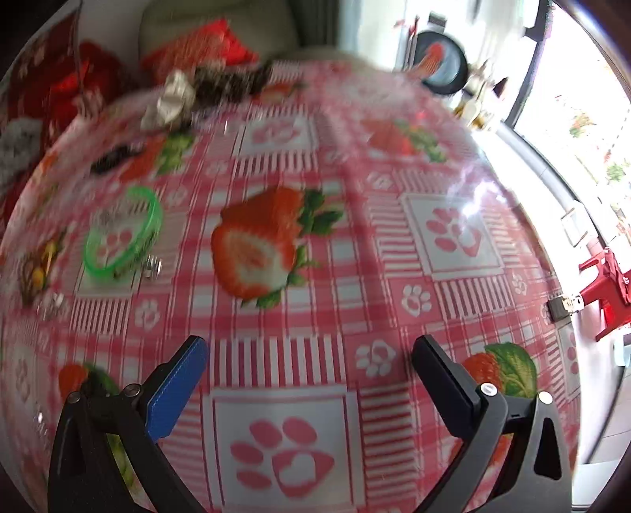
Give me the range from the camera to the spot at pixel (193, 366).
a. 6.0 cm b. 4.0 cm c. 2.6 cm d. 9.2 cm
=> d
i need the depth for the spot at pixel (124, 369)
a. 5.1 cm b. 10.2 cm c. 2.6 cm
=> b
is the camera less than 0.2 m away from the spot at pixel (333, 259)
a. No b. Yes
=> b
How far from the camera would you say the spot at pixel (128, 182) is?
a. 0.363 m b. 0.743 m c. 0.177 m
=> c
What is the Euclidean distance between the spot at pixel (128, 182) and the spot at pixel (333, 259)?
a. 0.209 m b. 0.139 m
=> a
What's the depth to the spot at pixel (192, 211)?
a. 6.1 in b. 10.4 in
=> a
